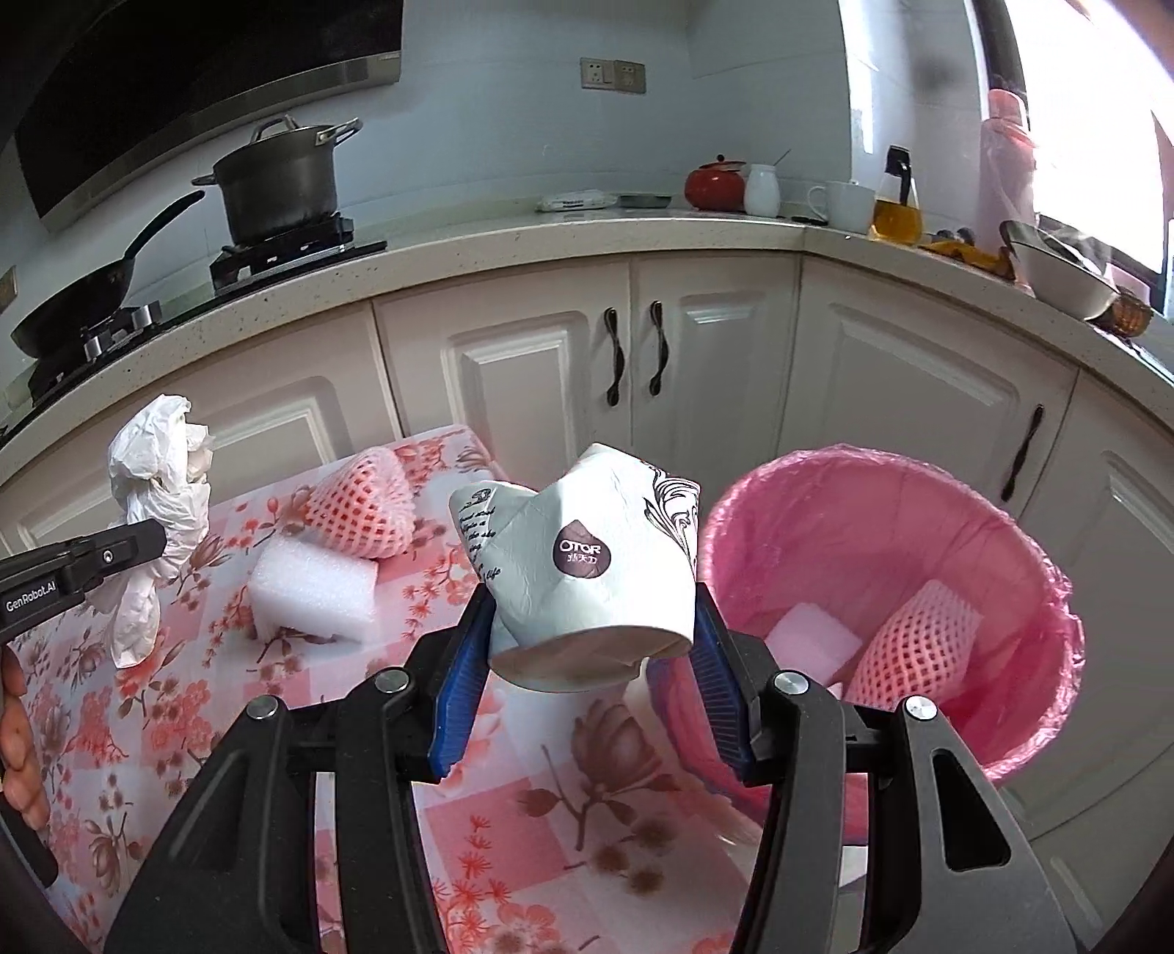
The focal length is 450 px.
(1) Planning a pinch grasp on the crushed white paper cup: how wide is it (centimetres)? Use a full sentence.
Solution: The width of the crushed white paper cup is 5.0 centimeters.
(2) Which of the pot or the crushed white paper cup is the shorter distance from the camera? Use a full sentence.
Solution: For the pot versus the crushed white paper cup, closer to the camera is the crushed white paper cup.
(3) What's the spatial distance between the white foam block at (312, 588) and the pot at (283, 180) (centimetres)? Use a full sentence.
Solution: From the white foam block to the pot it is 57.0 centimeters.
